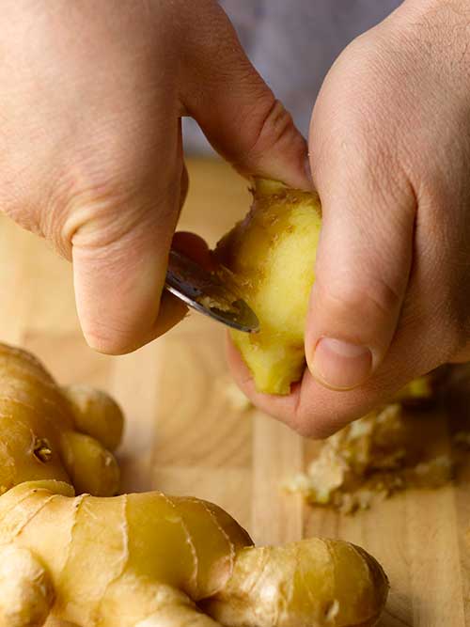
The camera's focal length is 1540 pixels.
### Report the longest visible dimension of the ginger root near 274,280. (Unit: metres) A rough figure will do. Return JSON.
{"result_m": 0.05}

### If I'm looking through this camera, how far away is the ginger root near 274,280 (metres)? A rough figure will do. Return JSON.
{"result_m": 0.40}

